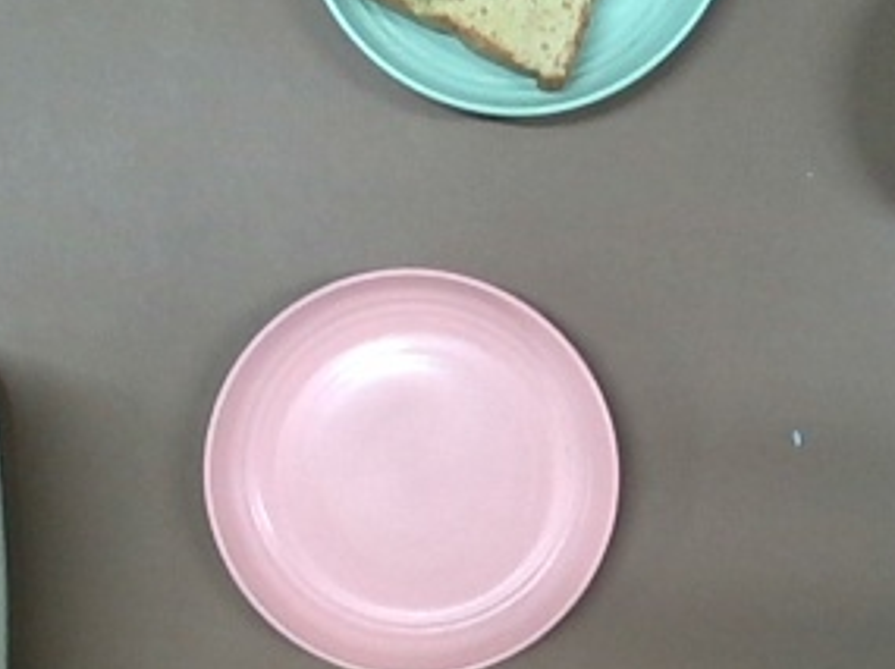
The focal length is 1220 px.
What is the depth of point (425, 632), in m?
0.611
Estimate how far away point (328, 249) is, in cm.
58.6
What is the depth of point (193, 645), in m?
0.621
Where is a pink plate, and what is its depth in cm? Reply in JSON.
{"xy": [409, 472], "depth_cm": 60.3}
